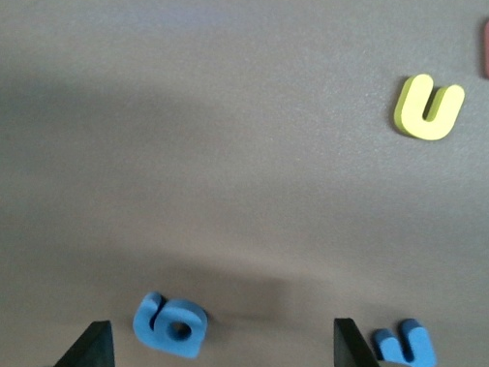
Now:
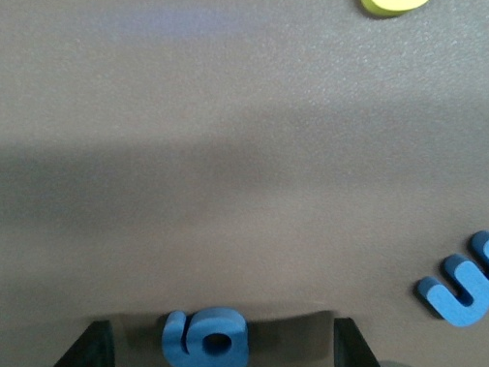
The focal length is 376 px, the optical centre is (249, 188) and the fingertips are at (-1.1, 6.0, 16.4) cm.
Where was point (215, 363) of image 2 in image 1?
[172, 346]
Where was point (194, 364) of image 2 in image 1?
[154, 340]
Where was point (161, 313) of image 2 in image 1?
[142, 289]
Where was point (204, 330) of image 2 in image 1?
[173, 316]
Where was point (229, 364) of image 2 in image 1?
[183, 351]
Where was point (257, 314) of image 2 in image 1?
[219, 317]
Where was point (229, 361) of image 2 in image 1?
[184, 348]
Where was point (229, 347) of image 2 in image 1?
[188, 337]
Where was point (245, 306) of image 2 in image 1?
[211, 309]
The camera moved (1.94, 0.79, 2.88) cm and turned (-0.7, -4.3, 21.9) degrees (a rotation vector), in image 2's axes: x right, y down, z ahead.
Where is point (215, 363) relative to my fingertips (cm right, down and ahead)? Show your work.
In image 1: (172, 346)
Lens distortion: small
With the camera's turn undone = (172, 346) rotated by (0.7, 4.3, -21.9) degrees = (263, 352)
Parallax in x = 263 - 215 = 48 px
Pixels from centre = 263 - 249 = 14 px
Depth = (focal length · move right - pixels from centre · move ahead) / parallax = (376 · 1.94 - 14 · 2.88) / 48 = (729.44 - 40.32) / 48 = 689.12 / 48 = 14.4 cm
Right of the camera = (x - centre x) · depth / focal length = (215 - 249) · 14.4 / 376 = -1.3 cm
Down from the camera = (y - centre y) · depth / focal length = (363 - 188) · 14.4 / 376 = 6.7 cm
From the fingertips = (right, down, depth) - fingertips = (-1.3, 6.7, 14.4) - (-1.1, 6.0, 16.4) = (-0.2, 0.7, -2.0) cm
If I closed now, would that point be between the fingertips? yes
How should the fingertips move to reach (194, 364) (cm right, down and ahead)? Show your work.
In image 1: (154, 340)
Lens distortion: small
With the camera's turn undone = (154, 340) rotated by (0.7, 4.3, -21.9) degrees = (245, 352)
Parallax in x = 245 - 194 = 51 px
Pixels from centre = 245 - 249 = -4 px
Depth = (focal length · move right - pixels from centre · move ahead) / parallax = (376 · 1.94 - (-4) · 2.88) / 51 = (729.44 - (-11.52)) / 51 = 740.96 / 51 = 14.5 cm
Right of the camera = (x - centre x) · depth / focal length = (194 - 249) · 14.5 / 376 = -2.1 cm
Down from the camera = (y - centre y) · depth / focal length = (364 - 188) · 14.5 / 376 = 6.8 cm
From the fingertips = (right, down, depth) - fingertips = (-2.1, 6.8, 14.5) - (-1.1, 6.0, 16.4) = (-1.0, 0.8, -1.9) cm
If I closed now, would that point be between the fingertips? yes
